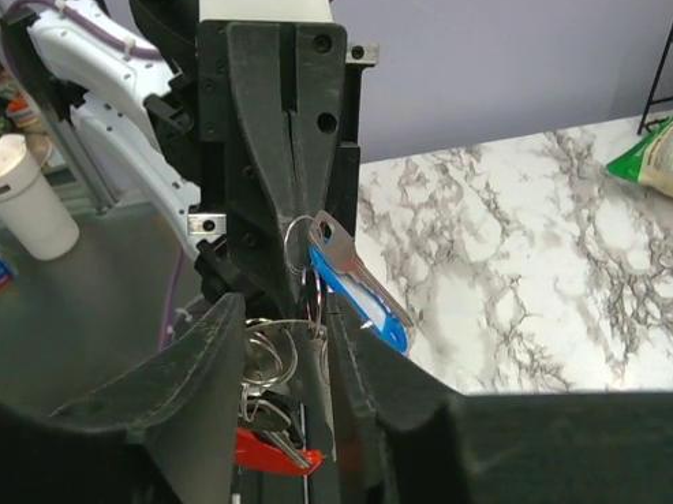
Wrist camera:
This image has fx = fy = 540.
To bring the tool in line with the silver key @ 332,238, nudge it right.
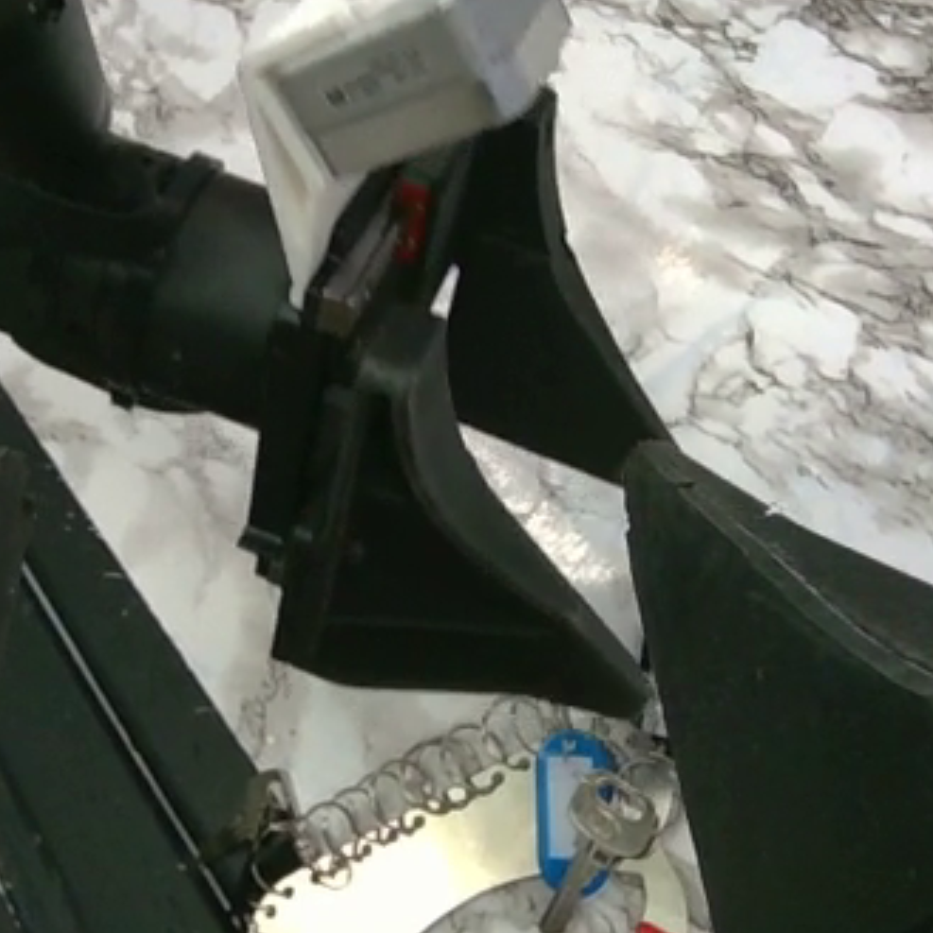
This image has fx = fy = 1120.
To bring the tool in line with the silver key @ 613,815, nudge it right.
